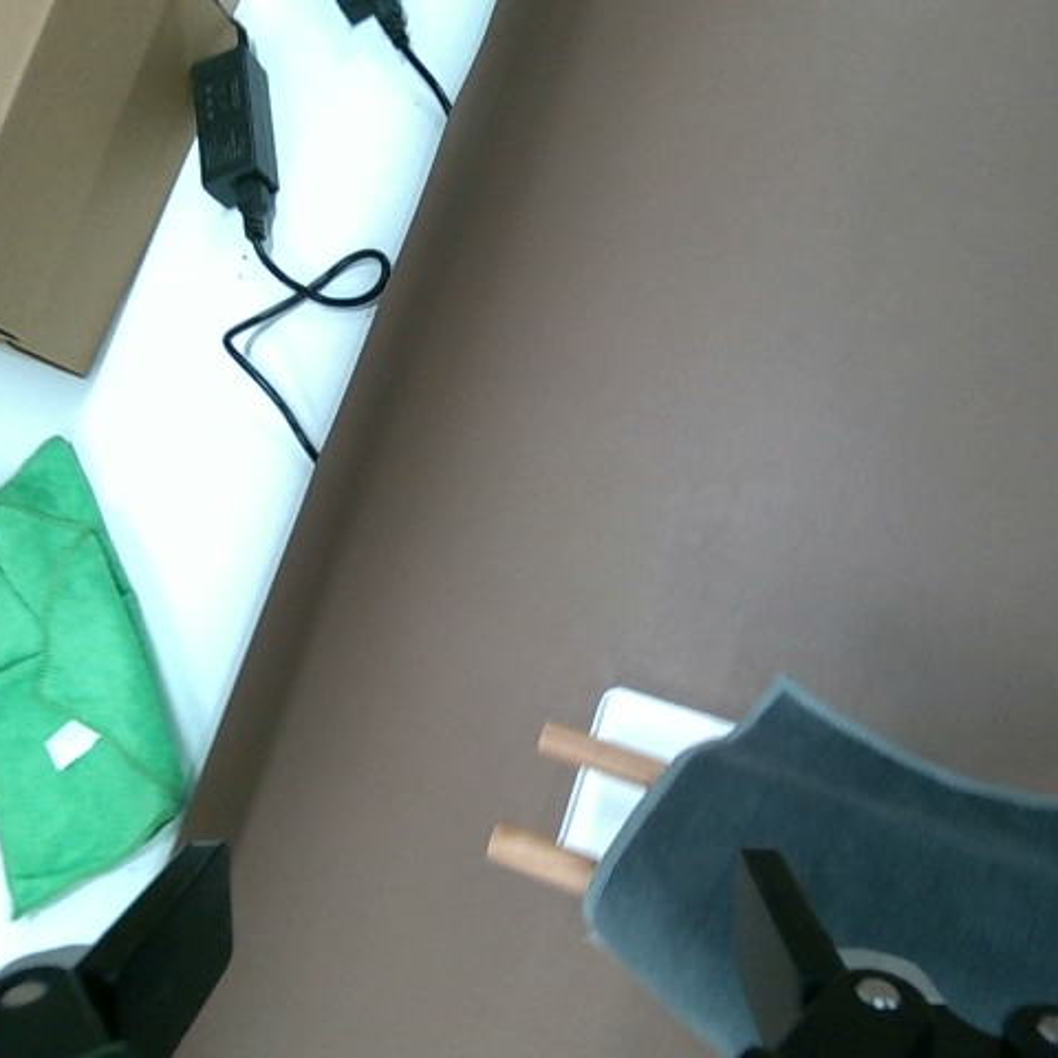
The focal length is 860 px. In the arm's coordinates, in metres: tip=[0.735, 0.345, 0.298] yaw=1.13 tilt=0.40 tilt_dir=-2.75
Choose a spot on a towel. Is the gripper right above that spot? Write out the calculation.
Towel: at (918, 882)
Where the gripper would land: (659, 770)
Offset right in the image ≈ 0.093 m
Offset up in the image ≈ -0.039 m
Image right, in the arm's axes = (cos(yaw), sin(yaw)) = (cos(1.13), sin(1.13)) = (0.427, 0.904)
Image up, in the arm's axes = (-sin(yaw), cos(yaw)) = (-0.904, 0.427)
Move = offset right · image right + offset up · image up = 0.093 · (0.427, 0.904) + (-0.039) · (-0.904, 0.427) = (0.075, 0.067) m
Goal = tip + move = (0.735, 0.345) + (0.075, 0.067) = (0.810, 0.412) m
Distance to move = √(0.075² + 0.067²) = 0.101 m
Lined up (within 0.02 m)? 0.101 ≥ 0.02, so no
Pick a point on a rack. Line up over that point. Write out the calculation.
Rack: at (627, 776)
Where the gripper would land: (659, 770)
Offset right in the image ≈ -0.014 m
Offset up in the image ≈ -0.002 m
Image right, in the arm's axes = (cos(yaw), sin(yaw)) = (cos(1.13), sin(1.13)) = (0.427, 0.904)
Image up, in the arm's axes = (-sin(yaw), cos(yaw)) = (-0.904, 0.427)
Move = offset right · image right + offset up · image up = -0.014 · (0.427, 0.904) + (-0.002) · (-0.904, 0.427) = (-0.004, -0.014) m
Goal = tip + move = (0.735, 0.345) + (-0.004, -0.014) = (0.731, 0.331) m
Distance to move = √((-0.004)² + (-0.014)²) = 0.015 m
Lined up to begin with (within 0.02 m)? 0.015 < 0.02, so yes
